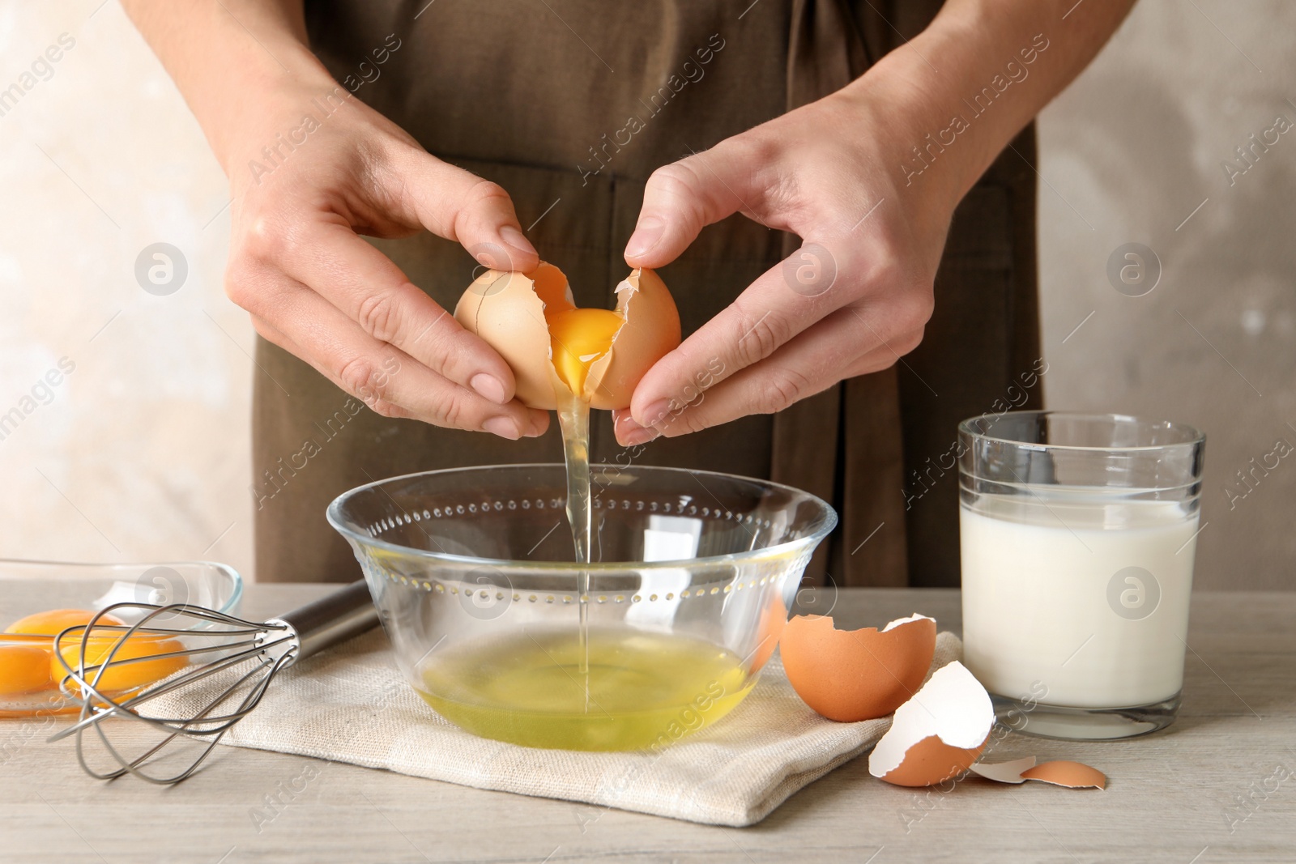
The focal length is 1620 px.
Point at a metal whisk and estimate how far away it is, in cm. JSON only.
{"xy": [202, 680], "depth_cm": 54.9}
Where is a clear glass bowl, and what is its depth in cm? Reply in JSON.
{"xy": [526, 597], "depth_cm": 50.4}
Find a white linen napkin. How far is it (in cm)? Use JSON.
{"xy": [660, 785], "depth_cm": 47.6}
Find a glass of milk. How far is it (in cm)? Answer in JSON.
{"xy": [1077, 566], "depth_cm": 51.4}
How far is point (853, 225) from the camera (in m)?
0.541
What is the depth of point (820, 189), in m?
0.544
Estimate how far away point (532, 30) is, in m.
0.709
